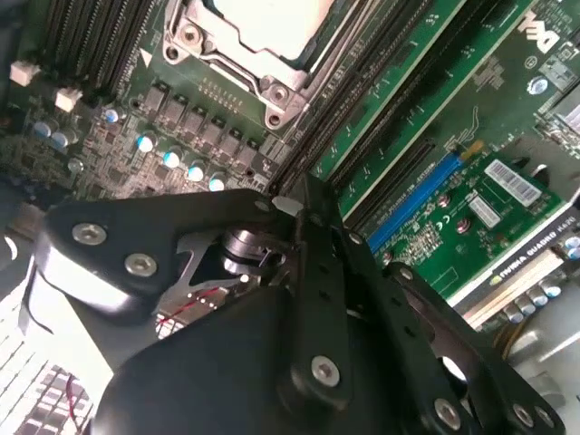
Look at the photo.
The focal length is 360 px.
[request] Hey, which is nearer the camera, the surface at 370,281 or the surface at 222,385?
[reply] The nearer to the camera, of the surface at 370,281 and the surface at 222,385, is the surface at 222,385.
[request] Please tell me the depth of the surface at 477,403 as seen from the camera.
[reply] Looking through the camera, the surface at 477,403 is about 8.9cm away.
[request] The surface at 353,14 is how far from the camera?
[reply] The distance from the camera to the surface at 353,14 comes out to 15.2cm.
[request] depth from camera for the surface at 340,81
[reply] The estimated depth of the surface at 340,81 from the camera is 16.7cm.
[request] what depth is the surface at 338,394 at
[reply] The distance from the camera to the surface at 338,394 comes out to 6.2cm.
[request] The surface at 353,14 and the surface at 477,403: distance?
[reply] The vector from the surface at 353,14 to the surface at 477,403 has a length of 14.8cm.
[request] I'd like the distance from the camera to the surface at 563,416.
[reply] As far as I can tell, the surface at 563,416 is 19.5cm from the camera.
